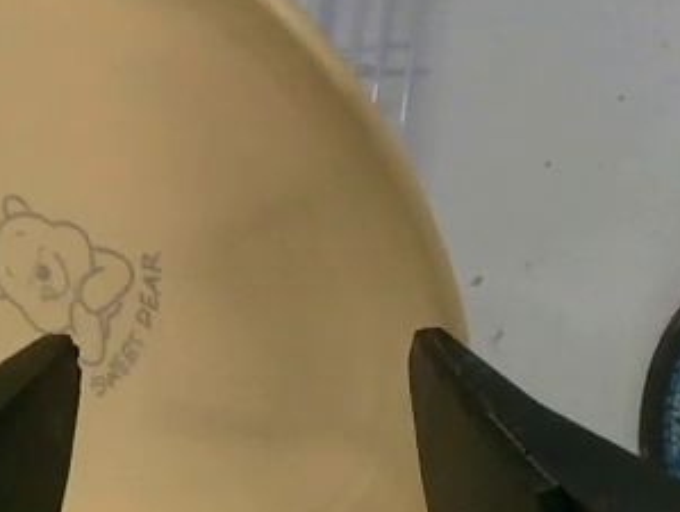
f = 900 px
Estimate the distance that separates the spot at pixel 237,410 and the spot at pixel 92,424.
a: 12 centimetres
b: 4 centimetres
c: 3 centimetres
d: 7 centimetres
b: 4 centimetres
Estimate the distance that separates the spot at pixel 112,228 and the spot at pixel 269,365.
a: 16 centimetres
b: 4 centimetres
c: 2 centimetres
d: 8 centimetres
b: 4 centimetres
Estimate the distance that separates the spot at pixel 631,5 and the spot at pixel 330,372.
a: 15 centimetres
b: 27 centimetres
b: 27 centimetres
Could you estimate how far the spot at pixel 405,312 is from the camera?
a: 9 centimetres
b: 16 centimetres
b: 16 centimetres
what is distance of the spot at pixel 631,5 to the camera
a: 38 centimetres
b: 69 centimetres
a: 38 centimetres
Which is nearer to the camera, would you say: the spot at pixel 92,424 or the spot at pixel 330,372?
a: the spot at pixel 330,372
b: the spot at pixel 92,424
a: the spot at pixel 330,372
